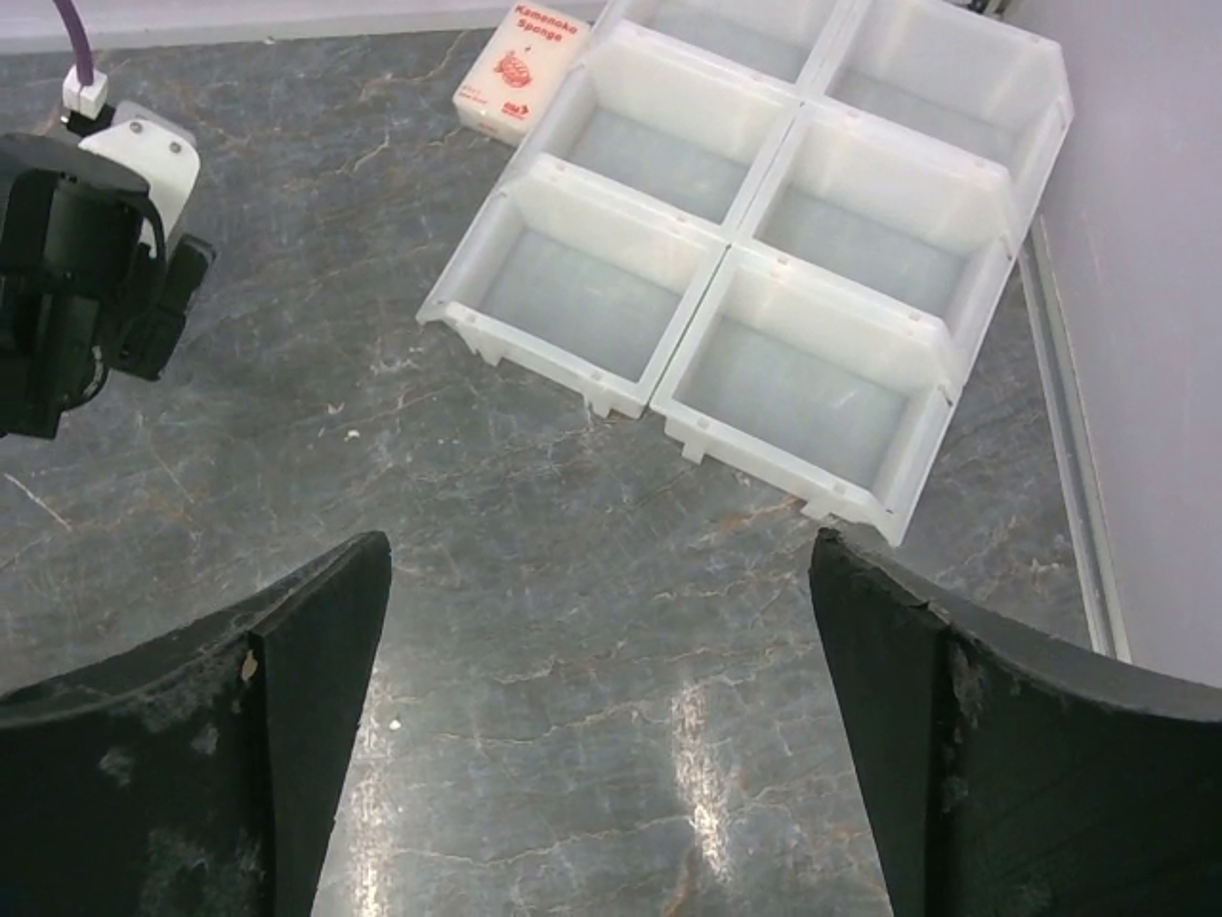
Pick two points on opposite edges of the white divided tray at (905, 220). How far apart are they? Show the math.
Physical span ≈ 18.1 cm
Edge pixels: (769, 172), (1002, 288)
Apparent span = √((1002 - 769)² + (288 - 172)²) = 260 px
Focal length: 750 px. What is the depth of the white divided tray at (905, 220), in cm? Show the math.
Distance from the camera = focal length × physical span / apparent span = 750 × 18.1 / 260 = 52.2 cm
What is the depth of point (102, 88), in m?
0.392
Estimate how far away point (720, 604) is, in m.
0.502
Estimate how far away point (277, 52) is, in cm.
62.0
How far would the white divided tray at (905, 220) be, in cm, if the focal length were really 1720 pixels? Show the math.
Distance from the camera = focal length × physical span / apparent span = 1720 × 18.1 / 260 = 119.7 cm
